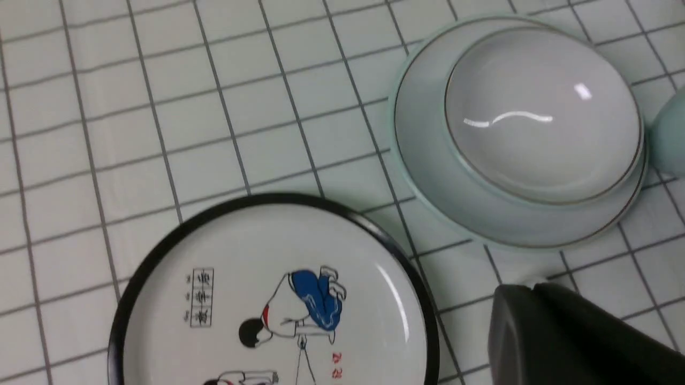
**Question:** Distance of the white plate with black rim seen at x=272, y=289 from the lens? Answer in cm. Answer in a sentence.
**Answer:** It's 30.3 cm away.

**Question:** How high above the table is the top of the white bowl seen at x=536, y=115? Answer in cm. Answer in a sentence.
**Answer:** It reaches 4.7 cm.

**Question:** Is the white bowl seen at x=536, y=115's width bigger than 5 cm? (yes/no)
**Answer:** Yes

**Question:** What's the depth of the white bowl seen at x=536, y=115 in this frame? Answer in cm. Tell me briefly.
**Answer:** Roughly 33.6 cm.

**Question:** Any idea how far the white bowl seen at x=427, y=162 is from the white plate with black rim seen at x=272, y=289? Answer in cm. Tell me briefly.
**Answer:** roughly 13.3 cm

